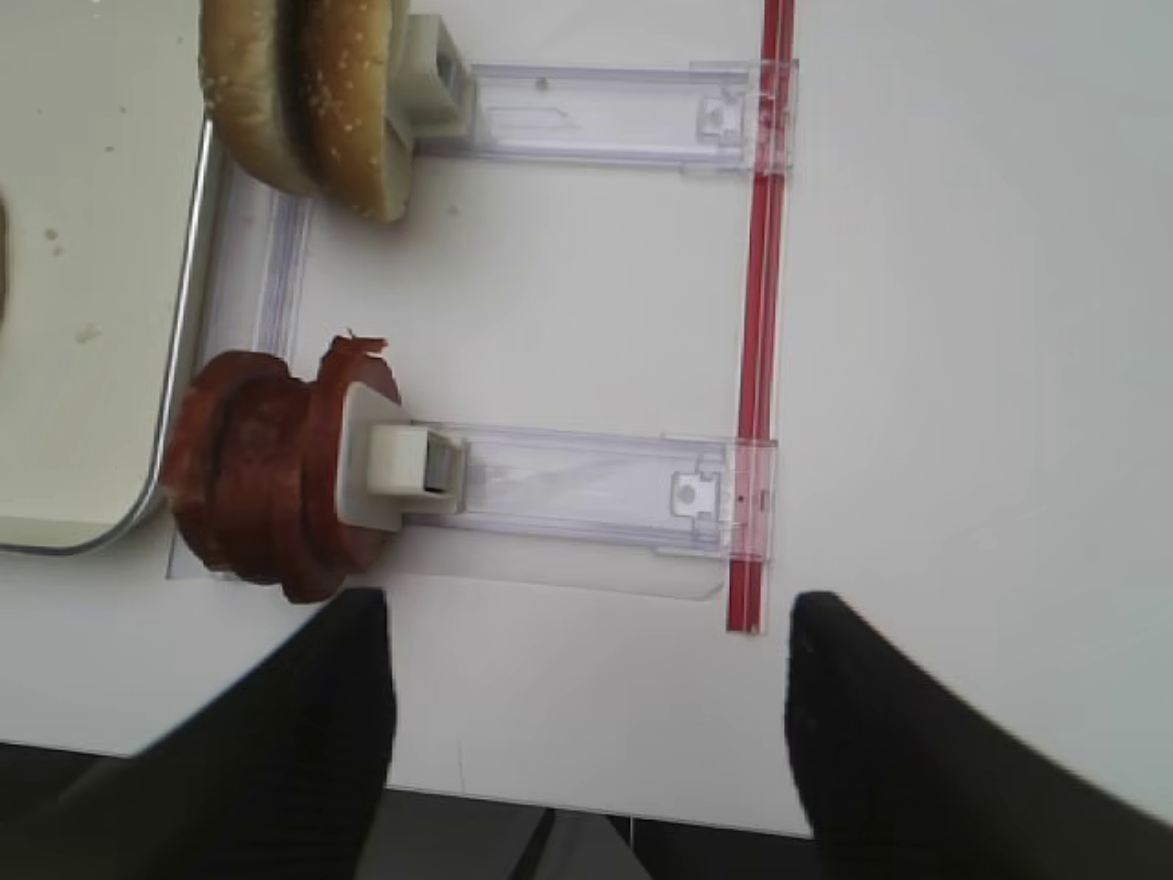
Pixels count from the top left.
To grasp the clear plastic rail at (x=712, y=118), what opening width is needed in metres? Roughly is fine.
0.03 meters.
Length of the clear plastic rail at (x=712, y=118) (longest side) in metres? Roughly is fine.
0.11 meters.
